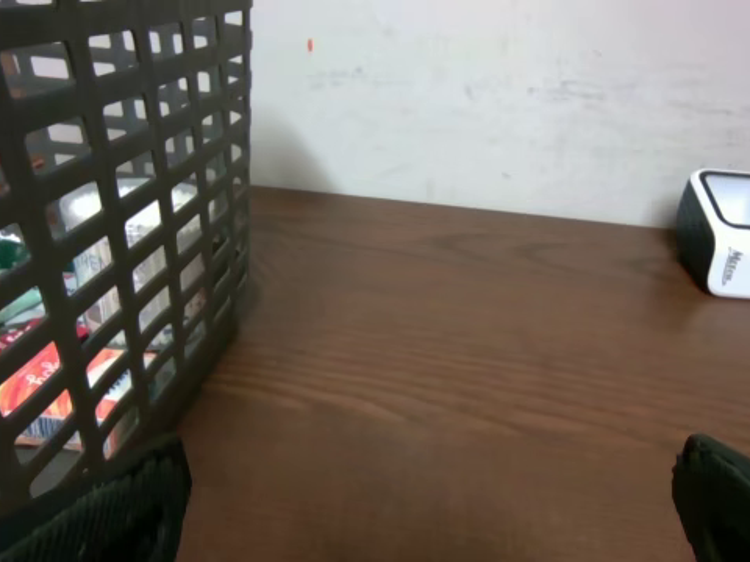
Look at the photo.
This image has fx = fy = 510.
**Question:** With respect to the gripper, is the grey basket near (88, 92) located on the left or on the right? Reply in plain English.
**Answer:** To line up with the grey basket near (88, 92), the gripper must shift left.

